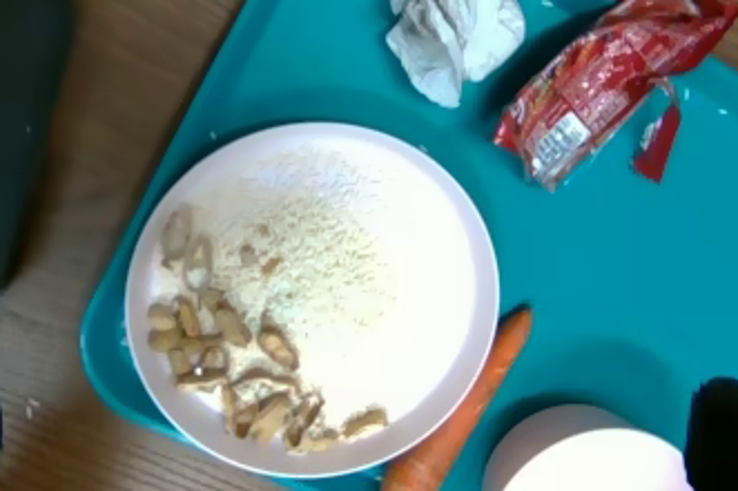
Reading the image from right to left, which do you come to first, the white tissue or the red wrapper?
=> The red wrapper
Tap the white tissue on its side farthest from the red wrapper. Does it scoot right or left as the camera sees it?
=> Right
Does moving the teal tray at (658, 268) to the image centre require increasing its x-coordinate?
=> No
